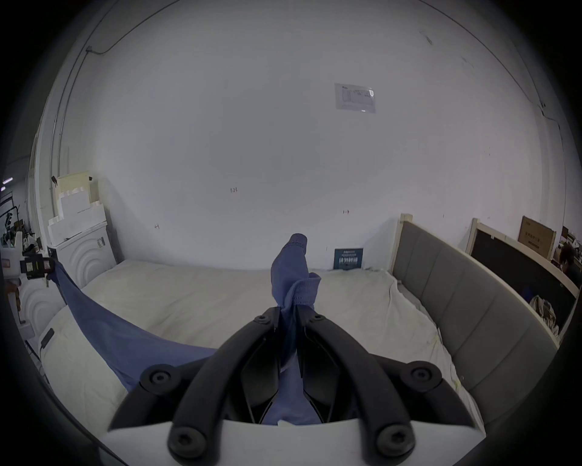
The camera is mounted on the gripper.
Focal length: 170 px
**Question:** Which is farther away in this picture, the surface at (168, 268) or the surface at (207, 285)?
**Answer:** the surface at (168, 268)

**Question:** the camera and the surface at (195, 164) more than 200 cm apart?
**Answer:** no

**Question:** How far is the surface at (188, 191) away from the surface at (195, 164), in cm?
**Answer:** about 16.9 cm

